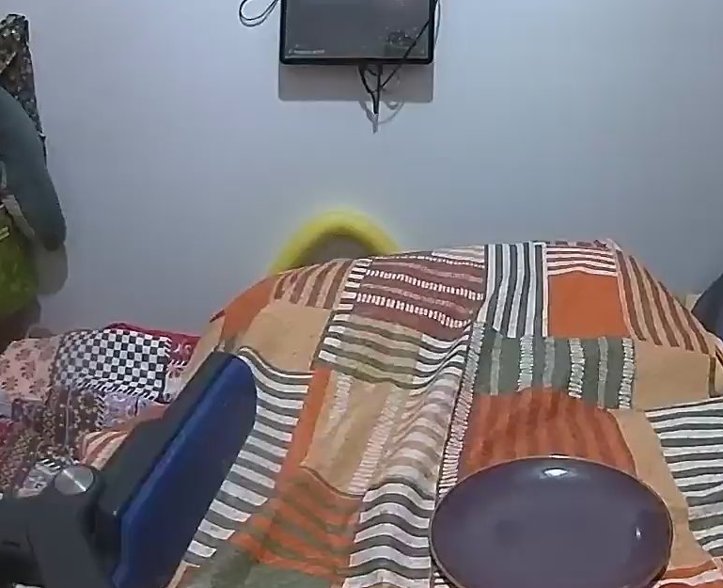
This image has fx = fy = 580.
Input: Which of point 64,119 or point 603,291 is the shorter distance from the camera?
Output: Point 603,291.
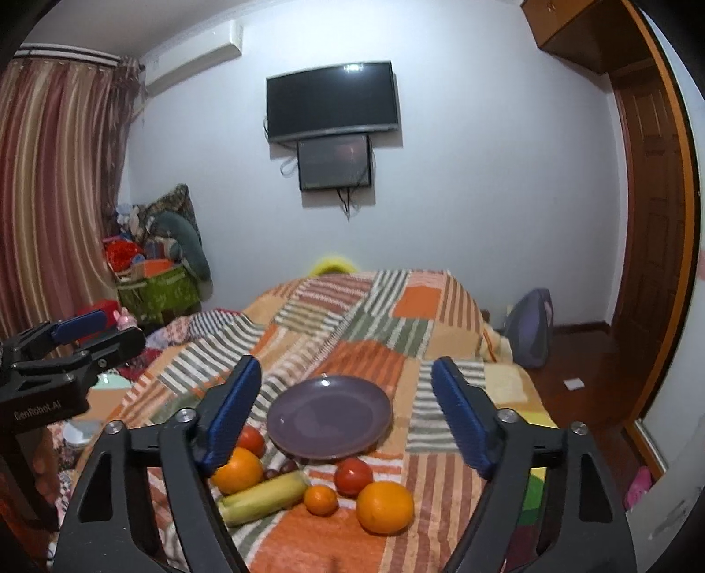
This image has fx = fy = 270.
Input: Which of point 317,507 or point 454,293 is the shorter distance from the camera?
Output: Point 317,507.
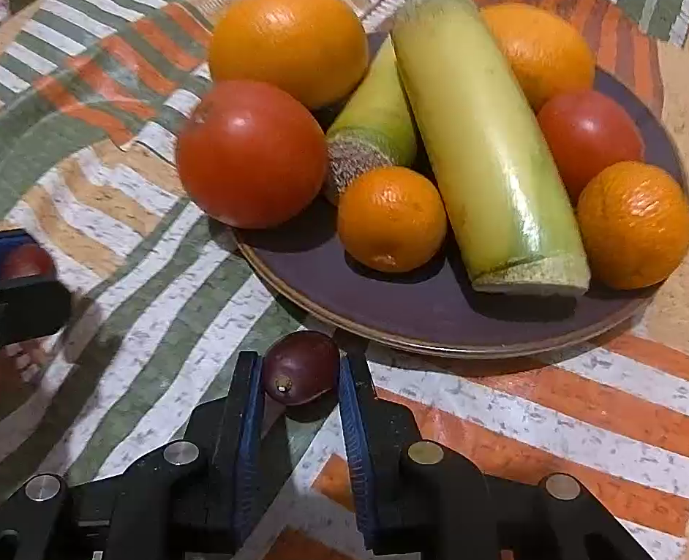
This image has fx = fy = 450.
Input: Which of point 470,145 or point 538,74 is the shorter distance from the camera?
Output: Point 470,145.
